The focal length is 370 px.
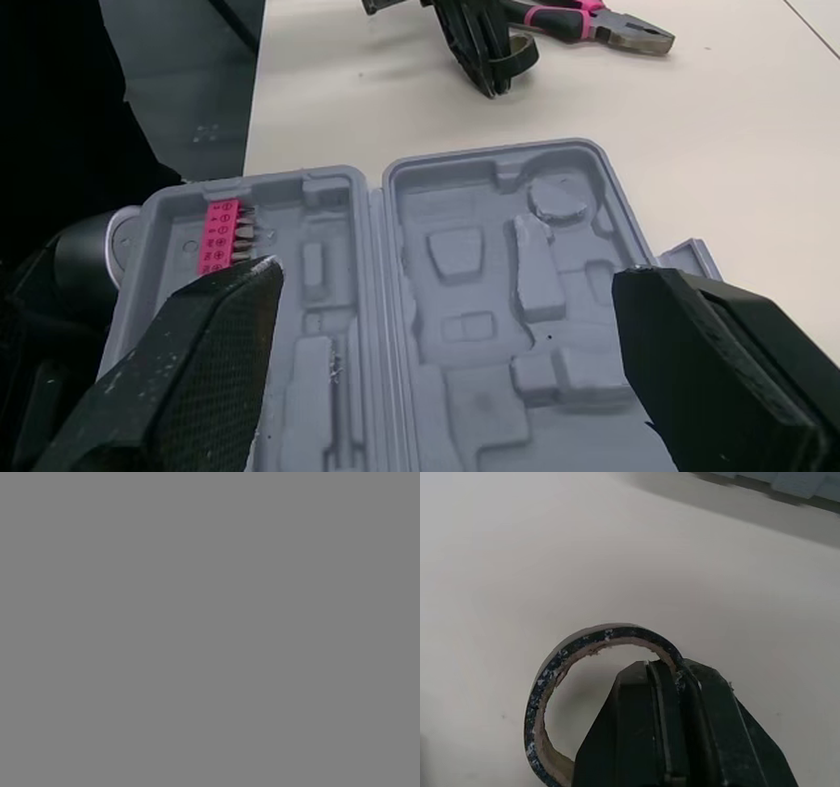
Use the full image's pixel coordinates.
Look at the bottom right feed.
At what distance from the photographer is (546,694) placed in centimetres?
7.9

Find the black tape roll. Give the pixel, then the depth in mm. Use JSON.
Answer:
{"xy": [542, 691], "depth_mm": 78}

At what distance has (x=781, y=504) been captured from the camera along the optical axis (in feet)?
0.42

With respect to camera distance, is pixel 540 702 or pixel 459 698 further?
pixel 459 698

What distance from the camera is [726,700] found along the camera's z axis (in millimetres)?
69

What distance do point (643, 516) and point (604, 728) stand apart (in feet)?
0.28

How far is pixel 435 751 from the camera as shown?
0.342 feet

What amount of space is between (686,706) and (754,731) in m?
0.01

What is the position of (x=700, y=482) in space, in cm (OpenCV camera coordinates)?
(2.5, -5.3, 13.2)

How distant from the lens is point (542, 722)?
0.08 metres

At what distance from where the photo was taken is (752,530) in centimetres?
12.7

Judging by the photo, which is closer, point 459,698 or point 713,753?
point 713,753

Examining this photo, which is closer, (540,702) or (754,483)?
(540,702)

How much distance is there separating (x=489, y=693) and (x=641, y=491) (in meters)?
0.09

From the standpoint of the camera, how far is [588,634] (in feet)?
0.26

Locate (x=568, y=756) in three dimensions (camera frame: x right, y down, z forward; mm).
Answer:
(-16, 33, 93)

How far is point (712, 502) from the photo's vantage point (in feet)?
0.43

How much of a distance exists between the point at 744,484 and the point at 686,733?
0.10m
